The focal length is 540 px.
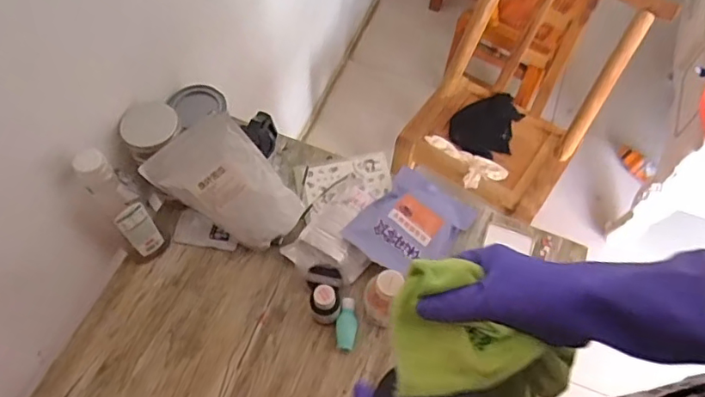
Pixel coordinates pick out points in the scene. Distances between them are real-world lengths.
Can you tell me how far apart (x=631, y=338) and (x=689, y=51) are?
1.469 meters

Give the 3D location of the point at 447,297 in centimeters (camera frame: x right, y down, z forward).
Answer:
(7.5, 7.9, 43.2)

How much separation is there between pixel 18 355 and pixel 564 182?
142.2 cm

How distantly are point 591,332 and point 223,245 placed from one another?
638 mm

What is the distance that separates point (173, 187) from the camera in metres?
0.815

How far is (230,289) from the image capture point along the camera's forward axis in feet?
2.940

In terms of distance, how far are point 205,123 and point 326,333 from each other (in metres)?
0.362

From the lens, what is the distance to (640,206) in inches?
53.51

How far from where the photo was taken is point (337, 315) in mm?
831

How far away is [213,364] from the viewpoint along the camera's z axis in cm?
81.4

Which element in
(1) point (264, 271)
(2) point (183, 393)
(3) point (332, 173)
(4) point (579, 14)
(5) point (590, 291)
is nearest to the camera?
(5) point (590, 291)

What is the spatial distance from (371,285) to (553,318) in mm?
395

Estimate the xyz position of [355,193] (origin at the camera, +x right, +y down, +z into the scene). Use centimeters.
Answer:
(0.5, -0.8, 91.8)

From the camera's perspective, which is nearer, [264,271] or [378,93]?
[264,271]

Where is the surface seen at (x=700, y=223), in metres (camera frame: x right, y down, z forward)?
(0.860, 0.063, 1.347)

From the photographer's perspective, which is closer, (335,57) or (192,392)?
(192,392)

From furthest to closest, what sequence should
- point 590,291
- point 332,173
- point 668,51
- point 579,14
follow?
point 668,51 > point 579,14 > point 332,173 > point 590,291

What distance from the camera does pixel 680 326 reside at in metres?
0.384

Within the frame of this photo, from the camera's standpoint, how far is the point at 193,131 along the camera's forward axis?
0.790m

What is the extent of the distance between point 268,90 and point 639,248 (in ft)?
3.757

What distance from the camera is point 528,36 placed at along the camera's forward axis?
1.308 m

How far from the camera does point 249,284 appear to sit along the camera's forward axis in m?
0.895

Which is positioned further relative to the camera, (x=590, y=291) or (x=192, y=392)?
(x=192, y=392)
